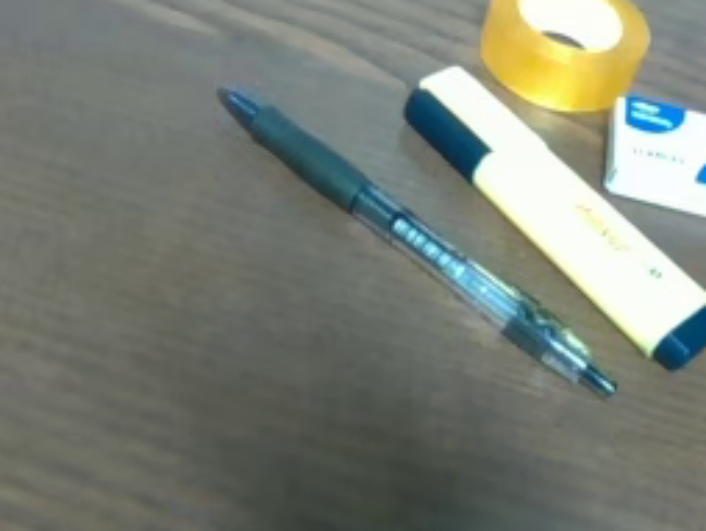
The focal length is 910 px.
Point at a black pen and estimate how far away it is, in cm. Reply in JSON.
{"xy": [329, 173], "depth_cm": 25.5}
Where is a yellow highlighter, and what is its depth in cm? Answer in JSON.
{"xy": [587, 237], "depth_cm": 25.5}
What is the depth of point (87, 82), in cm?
26.5
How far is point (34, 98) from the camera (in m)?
0.258
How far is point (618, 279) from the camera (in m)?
0.250
